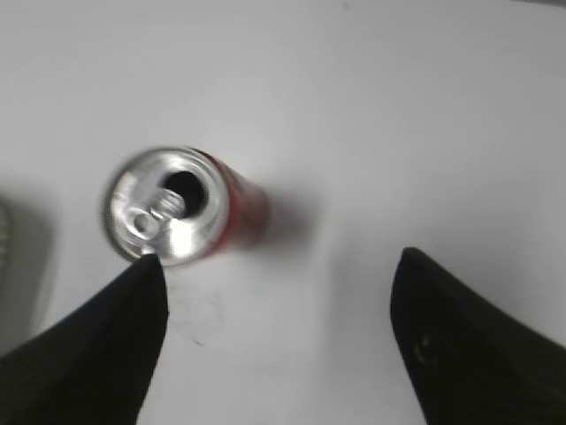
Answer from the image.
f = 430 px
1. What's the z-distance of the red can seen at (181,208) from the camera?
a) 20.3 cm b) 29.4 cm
a
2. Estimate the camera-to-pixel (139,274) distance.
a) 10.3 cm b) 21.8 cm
a
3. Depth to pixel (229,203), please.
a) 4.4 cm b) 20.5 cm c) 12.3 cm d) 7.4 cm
b
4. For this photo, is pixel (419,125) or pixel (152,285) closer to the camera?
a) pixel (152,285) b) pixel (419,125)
a
